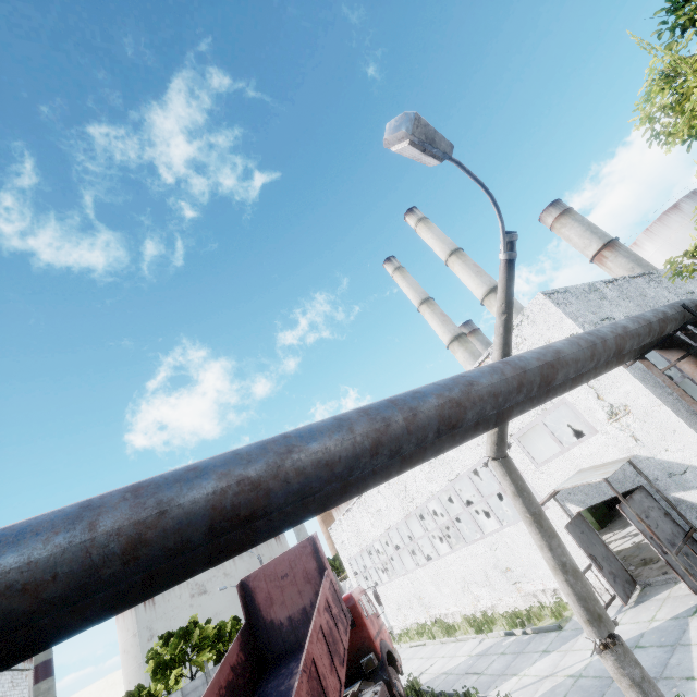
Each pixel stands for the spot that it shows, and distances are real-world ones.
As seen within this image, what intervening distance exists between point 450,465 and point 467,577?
5.43 m

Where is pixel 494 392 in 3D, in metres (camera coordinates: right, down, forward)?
(1.68, 0.51, 3.99)

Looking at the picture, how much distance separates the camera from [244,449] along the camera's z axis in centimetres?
275

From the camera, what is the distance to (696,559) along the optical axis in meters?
8.57

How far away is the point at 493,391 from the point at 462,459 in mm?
12263

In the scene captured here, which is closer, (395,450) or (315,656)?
(395,450)

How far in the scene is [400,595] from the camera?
2153 cm

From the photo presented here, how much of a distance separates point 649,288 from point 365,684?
57.9 ft

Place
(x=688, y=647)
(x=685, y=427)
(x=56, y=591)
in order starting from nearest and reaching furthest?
1. (x=56, y=591)
2. (x=688, y=647)
3. (x=685, y=427)

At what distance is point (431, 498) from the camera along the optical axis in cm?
1728

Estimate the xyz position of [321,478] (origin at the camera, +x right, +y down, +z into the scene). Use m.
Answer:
(-0.22, 1.05, 2.82)

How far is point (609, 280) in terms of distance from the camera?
13.3 m

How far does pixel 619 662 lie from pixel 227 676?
30.0 feet

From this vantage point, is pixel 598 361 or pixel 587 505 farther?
pixel 587 505

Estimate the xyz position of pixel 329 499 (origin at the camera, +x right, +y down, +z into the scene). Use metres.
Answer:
(-0.20, 1.59, 3.68)

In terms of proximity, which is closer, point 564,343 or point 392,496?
point 564,343

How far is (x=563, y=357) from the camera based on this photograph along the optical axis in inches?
190

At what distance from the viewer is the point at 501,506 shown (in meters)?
26.0

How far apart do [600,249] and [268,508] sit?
82.2 m

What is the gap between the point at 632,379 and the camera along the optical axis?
9.30 m

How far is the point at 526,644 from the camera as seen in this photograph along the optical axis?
11.0 metres

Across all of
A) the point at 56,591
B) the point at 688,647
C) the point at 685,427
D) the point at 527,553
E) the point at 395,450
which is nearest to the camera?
the point at 56,591

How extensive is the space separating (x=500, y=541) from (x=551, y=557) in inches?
379
